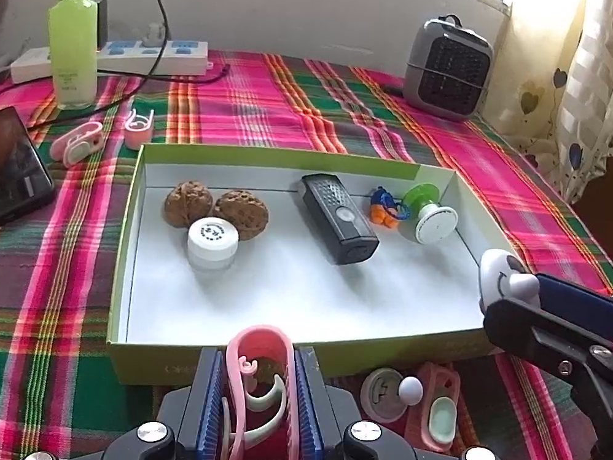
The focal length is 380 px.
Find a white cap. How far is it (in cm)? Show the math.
Location: (213, 240)
Edges: (213, 217), (213, 269)
Span in the image = 269 - 217 = 52 px
True span ≈ 2.9 cm
Depth = focal length * true span / span in the image = 380 * 2.9 / 52 = 21.2 cm
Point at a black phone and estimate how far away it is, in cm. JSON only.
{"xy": [2, 178], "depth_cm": 22.3}
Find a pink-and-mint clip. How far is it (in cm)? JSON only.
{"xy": [83, 139], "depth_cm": 25.6}
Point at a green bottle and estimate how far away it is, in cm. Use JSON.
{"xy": [73, 15], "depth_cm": 25.7}
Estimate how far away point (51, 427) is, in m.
0.136
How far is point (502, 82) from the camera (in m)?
0.603
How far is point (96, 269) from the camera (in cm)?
19.7
